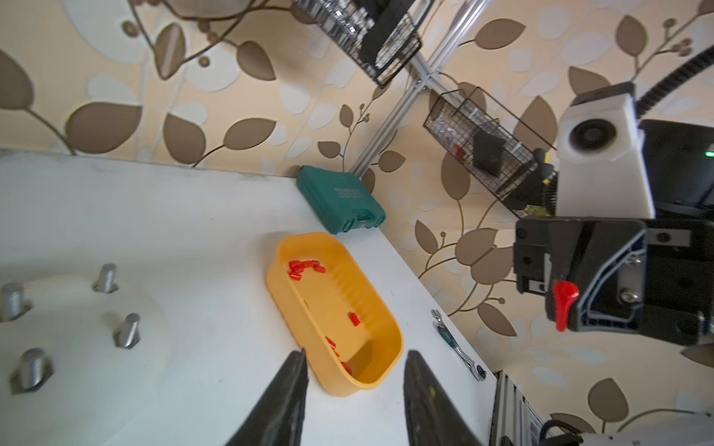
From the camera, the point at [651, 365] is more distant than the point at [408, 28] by 17.4 cm.
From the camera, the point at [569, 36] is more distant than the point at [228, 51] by 18.7 cm.
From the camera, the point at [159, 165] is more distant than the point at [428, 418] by 35.8 cm.
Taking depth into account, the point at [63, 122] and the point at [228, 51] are 23.8 cm apart.
